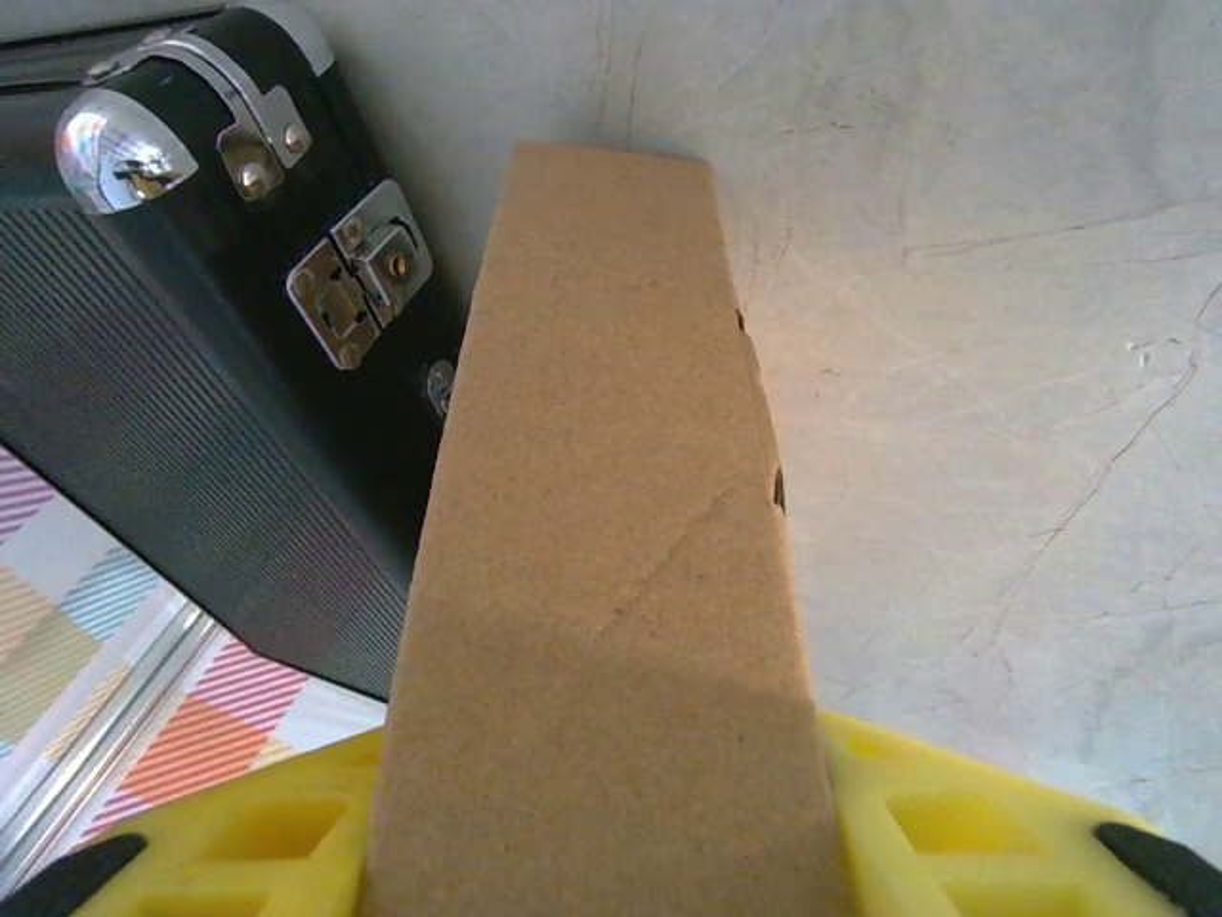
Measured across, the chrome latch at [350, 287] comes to 2.4 cm.
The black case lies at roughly 17.6 cm from the camera.
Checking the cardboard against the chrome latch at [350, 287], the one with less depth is the cardboard.
